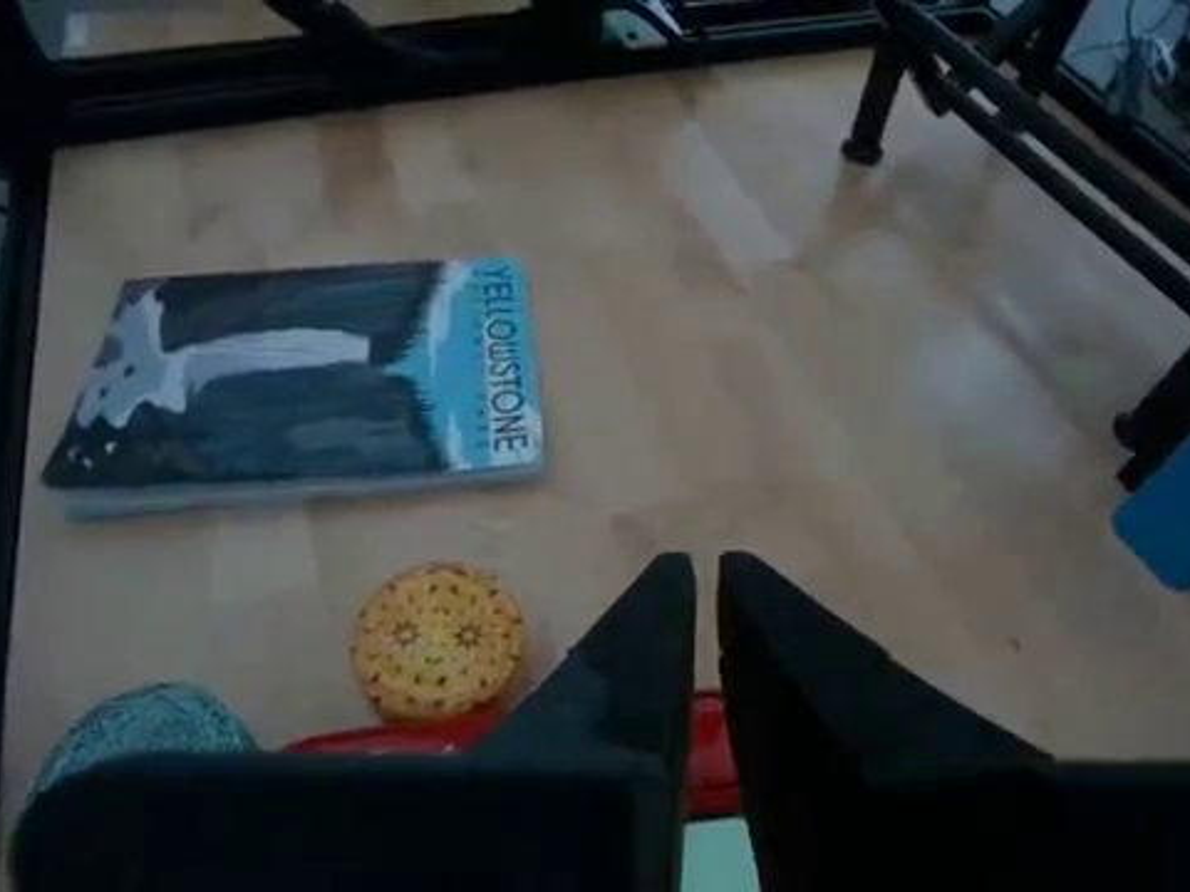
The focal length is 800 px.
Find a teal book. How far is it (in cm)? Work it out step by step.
Pixel: (326, 382)
Edge pixels: (76, 402), (535, 362)
Size in pixels = sqrt((535 - 76)**2 + (402 - 362)**2) = 461 px
Real size ~ 22.0 cm
Distance from the camera = focal length * real size / size in pixels = 800 * 22.0 / 461 = 38.2 cm
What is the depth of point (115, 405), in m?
0.38
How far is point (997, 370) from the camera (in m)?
0.46
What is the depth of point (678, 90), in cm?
61.8
